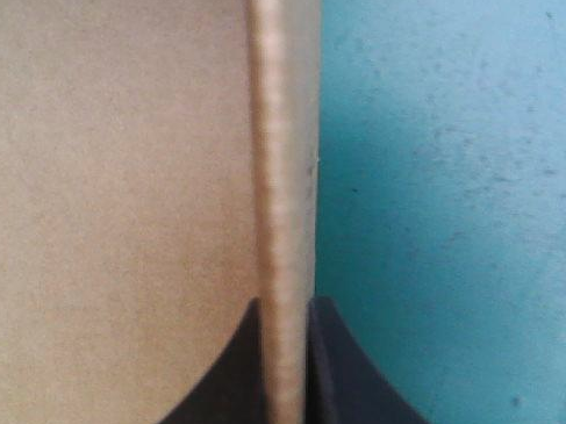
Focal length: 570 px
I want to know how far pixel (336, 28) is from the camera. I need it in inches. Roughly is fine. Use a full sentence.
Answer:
Pixel (336, 28) lies at roughly 11 inches from the camera.
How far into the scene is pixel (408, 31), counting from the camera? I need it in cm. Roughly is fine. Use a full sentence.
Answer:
From the lens, pixel (408, 31) is about 26 centimeters away.
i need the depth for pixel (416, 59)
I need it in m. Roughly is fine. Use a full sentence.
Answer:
The distance from the camera to pixel (416, 59) is 0.26 meters.
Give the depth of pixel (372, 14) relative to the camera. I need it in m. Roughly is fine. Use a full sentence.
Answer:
From the viewpoint of this photo, pixel (372, 14) is 0.27 meters away.
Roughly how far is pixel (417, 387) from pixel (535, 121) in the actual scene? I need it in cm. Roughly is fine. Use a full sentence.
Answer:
Pixel (535, 121) lies at a distance from pixel (417, 387) of about 13 centimeters.
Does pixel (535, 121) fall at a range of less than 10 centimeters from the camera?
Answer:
No.
